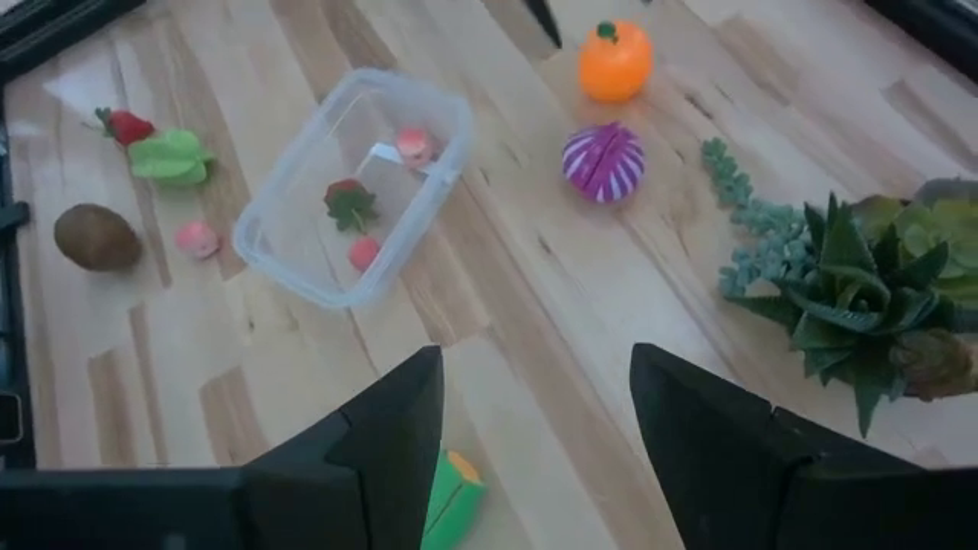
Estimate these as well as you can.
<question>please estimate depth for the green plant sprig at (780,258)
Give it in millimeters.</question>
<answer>The camera is 263 mm from the green plant sprig at (780,258).</answer>
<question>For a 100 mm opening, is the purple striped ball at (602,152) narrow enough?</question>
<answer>yes</answer>
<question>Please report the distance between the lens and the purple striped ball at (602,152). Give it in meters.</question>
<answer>Depth: 0.321 m.</answer>
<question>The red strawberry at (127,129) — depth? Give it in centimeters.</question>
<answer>46.3 cm.</answer>
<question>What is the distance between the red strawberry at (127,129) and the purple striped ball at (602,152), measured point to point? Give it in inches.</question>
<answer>My estimate is 17.4 in.</answer>
